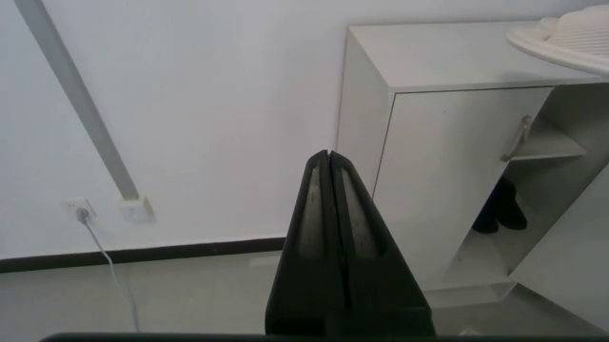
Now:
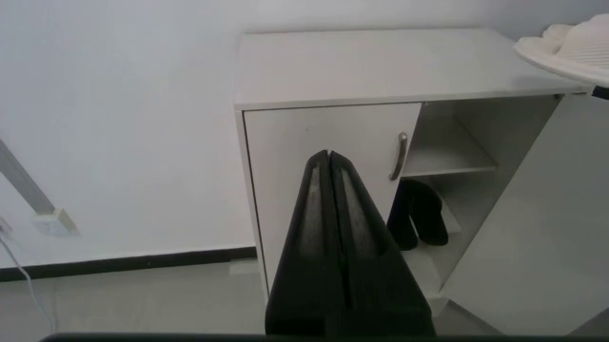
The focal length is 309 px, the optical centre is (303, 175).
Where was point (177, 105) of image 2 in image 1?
[275, 93]
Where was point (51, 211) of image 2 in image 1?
[136, 197]
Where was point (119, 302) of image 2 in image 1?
[192, 286]
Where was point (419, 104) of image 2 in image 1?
[549, 88]
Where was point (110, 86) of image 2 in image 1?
[218, 74]
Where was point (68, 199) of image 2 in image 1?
[155, 186]
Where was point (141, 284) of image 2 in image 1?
[210, 269]
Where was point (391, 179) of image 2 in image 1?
[504, 160]
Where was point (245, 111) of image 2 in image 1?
[397, 93]
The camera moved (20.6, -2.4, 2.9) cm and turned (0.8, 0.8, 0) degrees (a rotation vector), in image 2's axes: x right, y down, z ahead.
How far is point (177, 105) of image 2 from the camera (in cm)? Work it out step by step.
Match in image 1: (275, 93)
Lens distortion: small
Corrected for the turn = (275, 93) rotated by (-0.8, -0.8, 0) degrees = (271, 97)
Shift in x = 271 - 177 = 94 px
Pixels from centre = 271 - 303 = -32 px
Depth = (focal length * move right - pixels from centre * move ahead) / shift = (309 * 20.6 - (-32) * 2.9) / 94 = (6365.4 - (-92.8)) / 94 = 6458.2 / 94 = 68.7 cm
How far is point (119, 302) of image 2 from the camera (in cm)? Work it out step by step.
Match in image 1: (192, 286)
Lens distortion: small
Corrected for the turn = (192, 286) rotated by (-0.8, -0.8, 0) degrees = (187, 291)
Shift in x = 187 - 119 = 68 px
Pixels from centre = 187 - 303 = -116 px
Depth = (focal length * move right - pixels from centre * move ahead) / shift = (309 * 20.6 - (-116) * 2.9) / 68 = (6365.4 - (-336.4)) / 68 = 6701.8 / 68 = 98.6 cm
